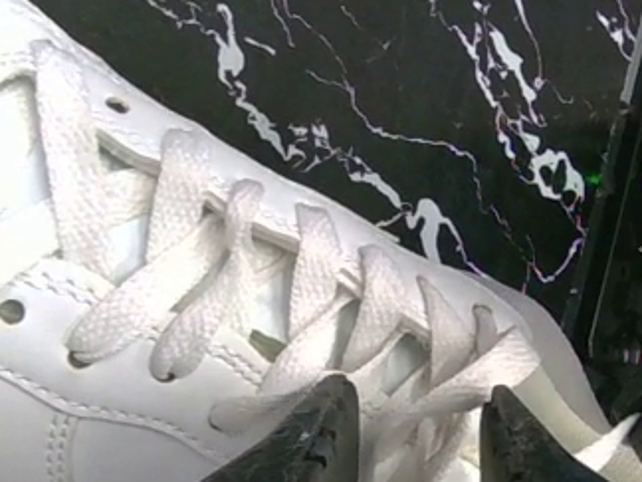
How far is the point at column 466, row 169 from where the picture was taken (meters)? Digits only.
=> 0.333
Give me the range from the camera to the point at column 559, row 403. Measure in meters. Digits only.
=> 0.163
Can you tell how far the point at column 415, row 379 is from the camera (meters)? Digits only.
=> 0.159
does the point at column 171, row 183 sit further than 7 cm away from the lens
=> Yes.
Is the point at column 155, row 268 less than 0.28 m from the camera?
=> Yes.
